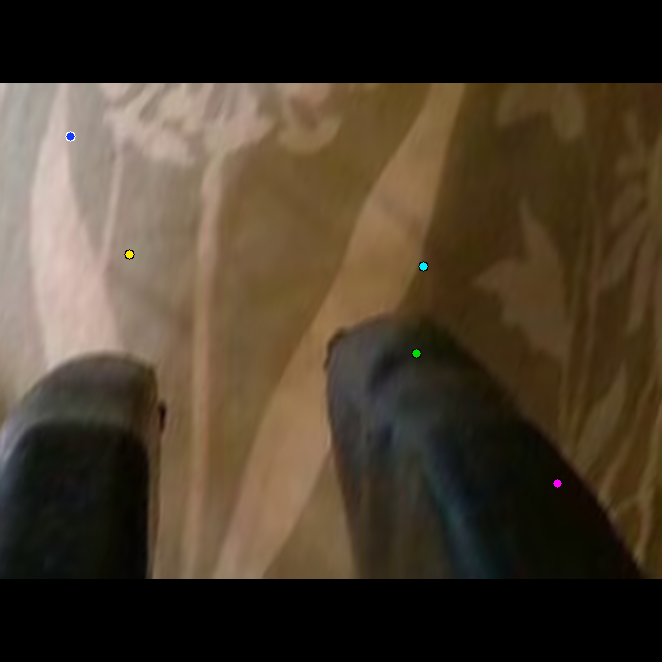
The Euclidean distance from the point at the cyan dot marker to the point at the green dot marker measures 3.6 inches.
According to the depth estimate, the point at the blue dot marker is 8.1 inches from the camera.
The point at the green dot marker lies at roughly 3.6 inches from the camera.
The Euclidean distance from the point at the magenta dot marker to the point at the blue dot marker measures 6.3 inches.
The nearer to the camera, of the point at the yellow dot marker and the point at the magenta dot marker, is the point at the magenta dot marker.
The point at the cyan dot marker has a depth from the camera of 7.1 inches.
